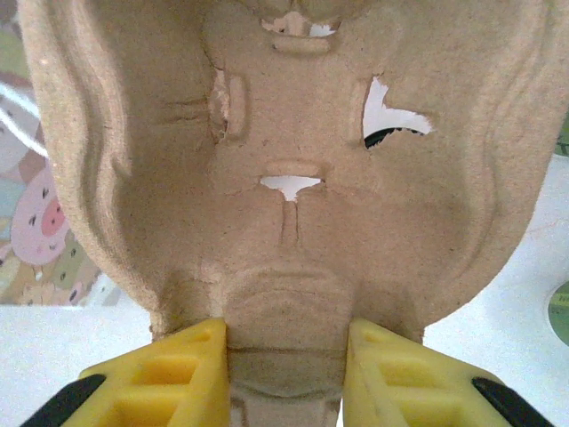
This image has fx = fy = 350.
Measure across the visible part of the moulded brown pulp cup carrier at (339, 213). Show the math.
Real size ≈ 10.2 cm
Opposite edges: (67, 213), (531, 213)
Size in pixels = 531 − 67 = 464 px
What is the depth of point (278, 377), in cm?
8.9
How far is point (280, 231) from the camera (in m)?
0.094
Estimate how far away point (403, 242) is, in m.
0.095
